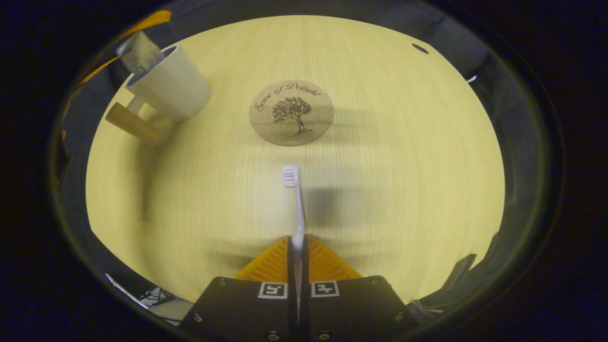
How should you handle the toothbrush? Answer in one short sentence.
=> Hold it by the handle and keep the bristles from touching dirty surfaces.
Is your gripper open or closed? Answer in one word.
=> Closed
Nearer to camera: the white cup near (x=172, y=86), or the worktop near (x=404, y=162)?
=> white cup
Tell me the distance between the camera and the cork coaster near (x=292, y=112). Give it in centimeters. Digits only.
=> 14.5
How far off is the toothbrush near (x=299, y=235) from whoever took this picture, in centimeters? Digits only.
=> 12.5
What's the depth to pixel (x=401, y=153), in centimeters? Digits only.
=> 14.6
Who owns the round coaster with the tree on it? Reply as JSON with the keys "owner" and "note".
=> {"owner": null, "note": "The photo doesn't show who owns the coaster, so I can't tell."}
